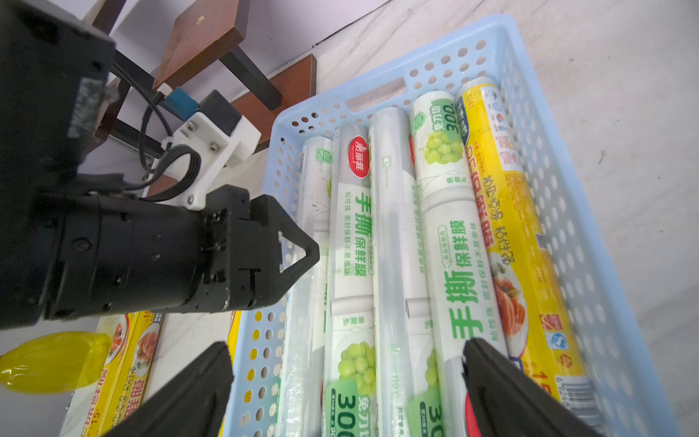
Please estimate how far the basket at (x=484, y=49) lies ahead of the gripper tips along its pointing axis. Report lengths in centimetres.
Around 20.1 centimetres to go.
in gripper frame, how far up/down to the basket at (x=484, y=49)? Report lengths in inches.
Shift 4.5 inches up.
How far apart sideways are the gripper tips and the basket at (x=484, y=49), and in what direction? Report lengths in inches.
Should be 4.9 inches right.
